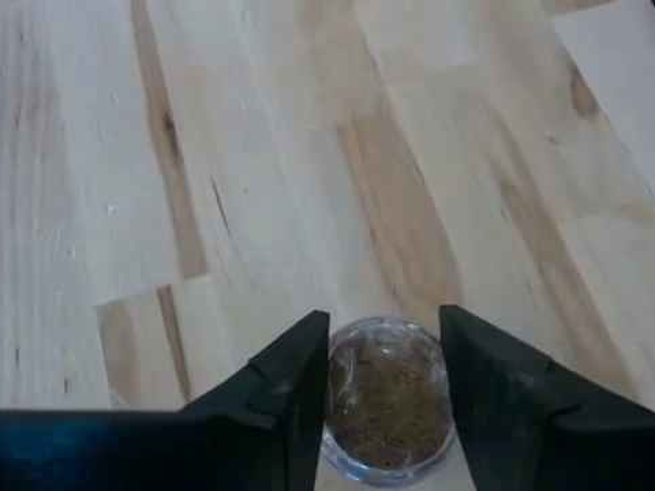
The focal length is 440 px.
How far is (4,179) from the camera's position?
0.579 ft

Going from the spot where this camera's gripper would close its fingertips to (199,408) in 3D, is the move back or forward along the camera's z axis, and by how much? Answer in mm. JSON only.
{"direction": "back", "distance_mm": 49}

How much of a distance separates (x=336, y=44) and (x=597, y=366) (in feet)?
0.55

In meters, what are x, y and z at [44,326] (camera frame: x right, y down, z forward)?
(-0.101, 0.029, 0.159)

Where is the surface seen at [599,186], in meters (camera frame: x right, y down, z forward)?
(0.112, -0.024, 0.177)

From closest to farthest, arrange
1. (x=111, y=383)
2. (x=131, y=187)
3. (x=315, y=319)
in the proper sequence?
1. (x=315, y=319)
2. (x=111, y=383)
3. (x=131, y=187)

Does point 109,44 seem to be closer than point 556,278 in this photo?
No

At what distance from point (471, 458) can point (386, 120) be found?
0.452ft

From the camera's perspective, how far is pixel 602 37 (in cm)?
19.9

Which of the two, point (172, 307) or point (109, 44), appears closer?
point (172, 307)

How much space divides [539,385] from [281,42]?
18.0cm

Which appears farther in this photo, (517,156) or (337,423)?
(517,156)

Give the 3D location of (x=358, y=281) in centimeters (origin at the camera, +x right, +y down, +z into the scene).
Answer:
(1.2, 1.3, 16.5)

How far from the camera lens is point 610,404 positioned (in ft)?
0.19

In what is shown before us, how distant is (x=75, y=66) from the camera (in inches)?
7.57

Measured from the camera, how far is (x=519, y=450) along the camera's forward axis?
65 millimetres

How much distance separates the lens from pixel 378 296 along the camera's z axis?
0.536 feet

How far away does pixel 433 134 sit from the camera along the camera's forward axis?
183 millimetres

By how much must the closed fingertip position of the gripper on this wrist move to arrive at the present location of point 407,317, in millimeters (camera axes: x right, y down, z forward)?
(16, 6, 52)

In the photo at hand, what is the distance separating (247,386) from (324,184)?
0.394ft

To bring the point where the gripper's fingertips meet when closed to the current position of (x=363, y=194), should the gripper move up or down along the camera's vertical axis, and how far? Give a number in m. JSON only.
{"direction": "up", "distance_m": 0.040}

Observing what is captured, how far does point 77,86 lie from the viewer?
18.9 cm

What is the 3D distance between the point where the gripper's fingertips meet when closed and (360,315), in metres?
0.05

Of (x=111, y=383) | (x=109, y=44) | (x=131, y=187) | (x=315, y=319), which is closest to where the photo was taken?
(x=315, y=319)

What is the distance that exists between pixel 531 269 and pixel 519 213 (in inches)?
0.90

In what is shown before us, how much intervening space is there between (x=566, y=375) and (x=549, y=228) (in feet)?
0.39

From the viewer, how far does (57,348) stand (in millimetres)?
157
